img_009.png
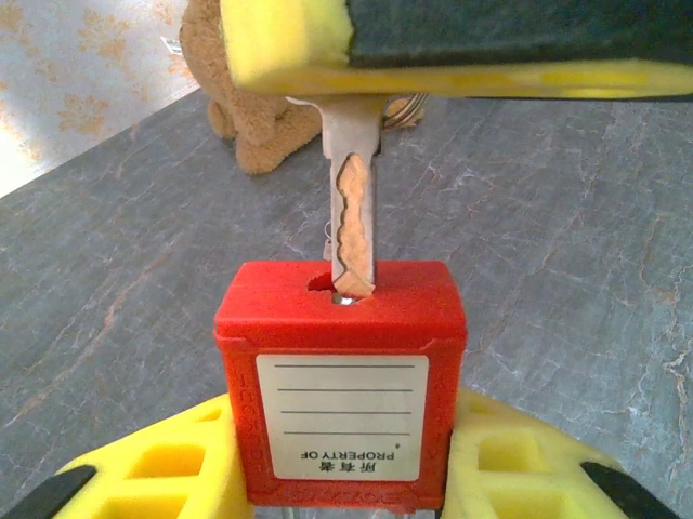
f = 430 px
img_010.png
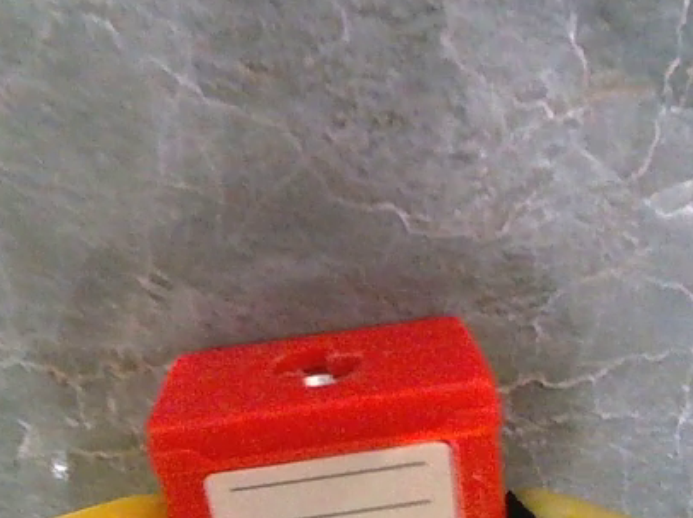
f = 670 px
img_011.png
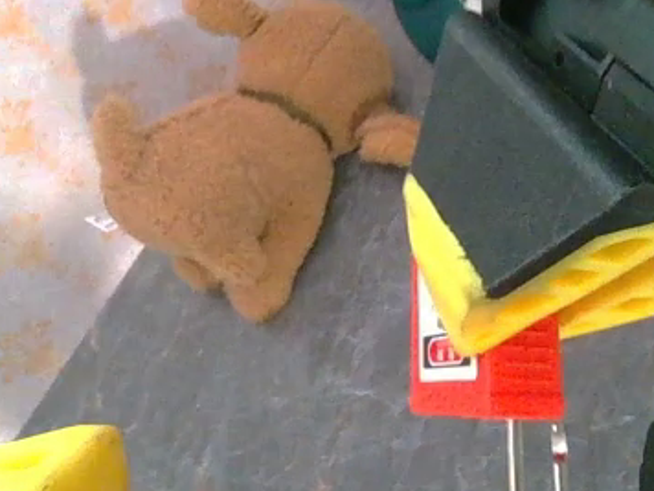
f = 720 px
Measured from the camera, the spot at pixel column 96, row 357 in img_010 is 8.9 cm away.
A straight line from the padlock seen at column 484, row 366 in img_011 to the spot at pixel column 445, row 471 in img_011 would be 22.0 cm long.
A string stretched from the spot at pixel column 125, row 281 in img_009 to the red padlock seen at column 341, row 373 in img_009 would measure 35.4 cm.
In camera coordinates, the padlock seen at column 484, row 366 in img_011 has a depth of 15.8 cm.
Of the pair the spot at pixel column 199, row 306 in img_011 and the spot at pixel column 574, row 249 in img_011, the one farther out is the spot at pixel column 199, row 306 in img_011.
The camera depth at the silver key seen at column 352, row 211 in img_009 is 6.5 cm.
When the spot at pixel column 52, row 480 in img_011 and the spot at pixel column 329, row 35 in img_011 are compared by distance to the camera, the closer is the spot at pixel column 52, row 480 in img_011.
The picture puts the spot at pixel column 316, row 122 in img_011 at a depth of 51.3 cm.
